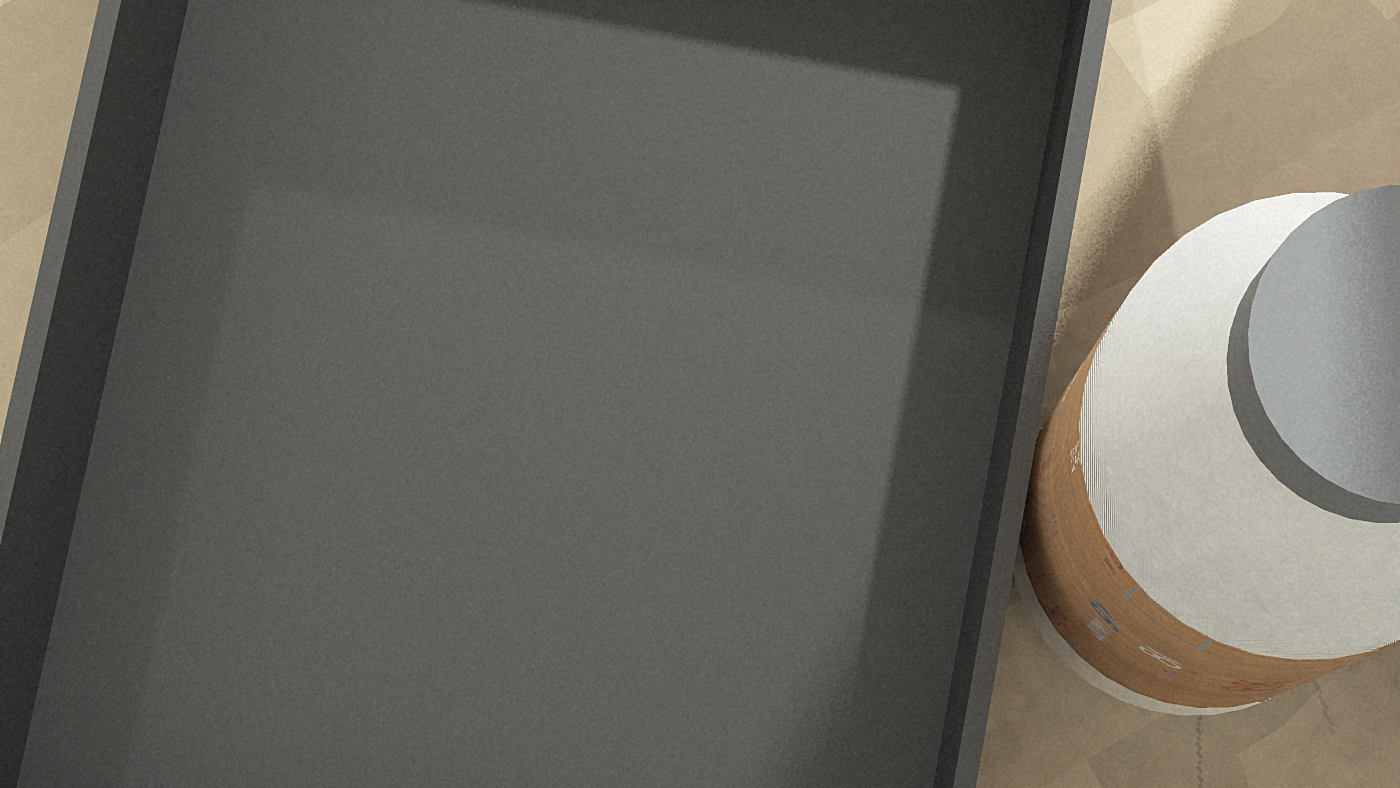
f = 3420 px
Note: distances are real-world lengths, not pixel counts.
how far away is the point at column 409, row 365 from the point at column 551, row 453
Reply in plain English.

The Euclidean distance from the point at column 551, row 453 to the point at column 409, row 365 measures 22 millimeters.

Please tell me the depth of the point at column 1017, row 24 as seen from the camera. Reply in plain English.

From where the picture was taken, the point at column 1017, row 24 is about 464 millimeters away.

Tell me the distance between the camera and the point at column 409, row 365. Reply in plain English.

The image puts the point at column 409, row 365 at a depth of 456 millimeters.

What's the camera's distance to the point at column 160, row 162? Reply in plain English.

The camera's distance to the point at column 160, row 162 comes out to 460 millimeters.

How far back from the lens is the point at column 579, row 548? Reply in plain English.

Relative to the camera, the point at column 579, row 548 sits at a depth of 452 millimeters.

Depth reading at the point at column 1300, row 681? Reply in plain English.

From the viewpoint of this photo, the point at column 1300, row 681 is 403 millimeters away.

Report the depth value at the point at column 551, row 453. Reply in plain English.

The point at column 551, row 453 has a depth from the camera of 454 millimeters.

